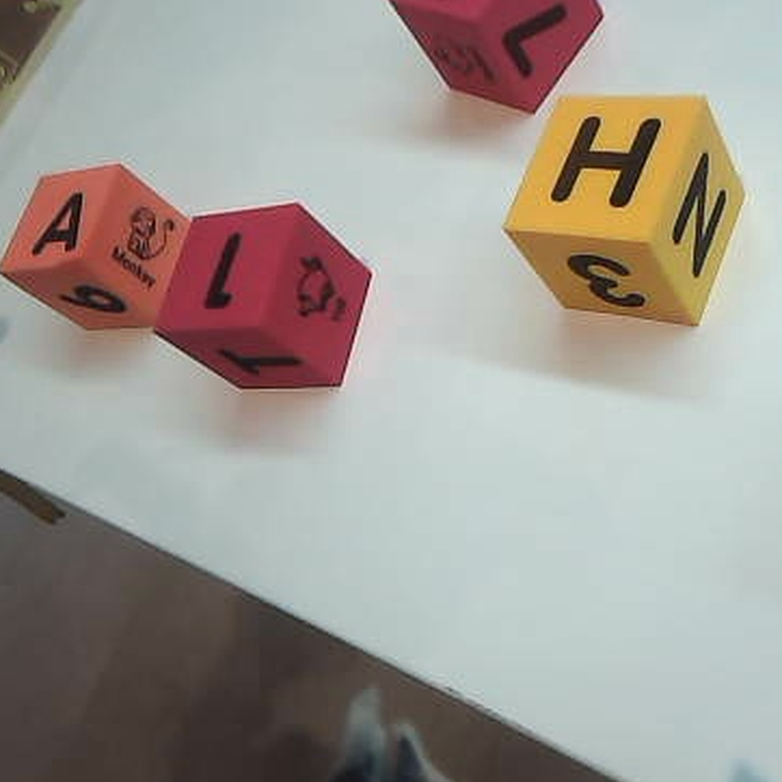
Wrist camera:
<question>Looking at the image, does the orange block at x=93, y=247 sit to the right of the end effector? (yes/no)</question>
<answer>no</answer>
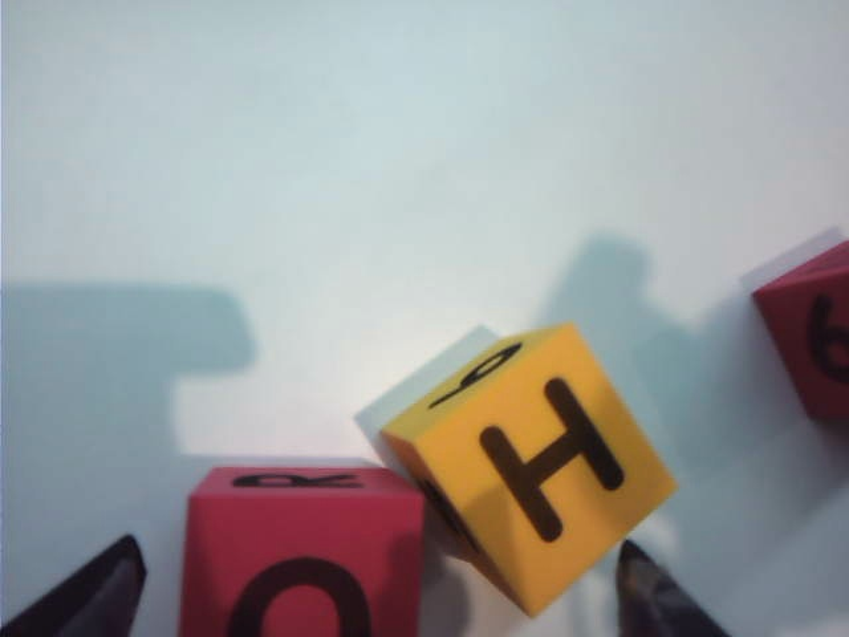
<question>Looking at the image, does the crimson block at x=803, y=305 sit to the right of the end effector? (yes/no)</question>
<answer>yes</answer>
